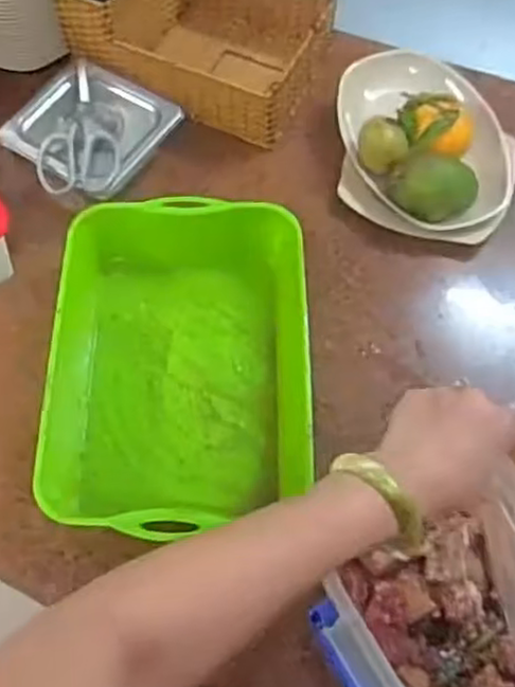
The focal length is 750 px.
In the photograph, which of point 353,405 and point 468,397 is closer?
point 468,397

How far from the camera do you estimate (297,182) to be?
0.91 m

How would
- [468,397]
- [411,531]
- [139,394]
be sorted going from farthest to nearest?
[139,394] → [468,397] → [411,531]

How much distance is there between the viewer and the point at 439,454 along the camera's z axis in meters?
0.50

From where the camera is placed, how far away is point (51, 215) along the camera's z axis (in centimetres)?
94.7

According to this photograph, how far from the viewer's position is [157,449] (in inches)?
30.19

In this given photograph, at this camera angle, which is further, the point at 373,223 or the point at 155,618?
the point at 373,223

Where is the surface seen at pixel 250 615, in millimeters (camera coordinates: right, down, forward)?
(-5, 147, 422)

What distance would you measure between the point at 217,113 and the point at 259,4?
0.680ft

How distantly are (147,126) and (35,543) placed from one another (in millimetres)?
485

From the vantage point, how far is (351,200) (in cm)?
89.4

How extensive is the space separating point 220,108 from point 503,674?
0.66 meters

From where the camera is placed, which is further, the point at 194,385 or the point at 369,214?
the point at 369,214

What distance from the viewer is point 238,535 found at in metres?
0.46

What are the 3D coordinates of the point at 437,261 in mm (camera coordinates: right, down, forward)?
(203, -95, 880)

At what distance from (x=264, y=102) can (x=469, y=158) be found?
249mm

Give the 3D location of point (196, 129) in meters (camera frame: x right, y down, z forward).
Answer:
(-0.081, -0.283, 0.969)

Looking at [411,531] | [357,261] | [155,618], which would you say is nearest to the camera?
[155,618]

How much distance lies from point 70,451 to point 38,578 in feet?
0.39

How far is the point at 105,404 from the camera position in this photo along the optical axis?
2.566 ft

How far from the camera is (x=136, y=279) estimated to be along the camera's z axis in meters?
0.86

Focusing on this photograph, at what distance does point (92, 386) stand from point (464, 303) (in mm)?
420

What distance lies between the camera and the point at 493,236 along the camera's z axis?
0.88 metres
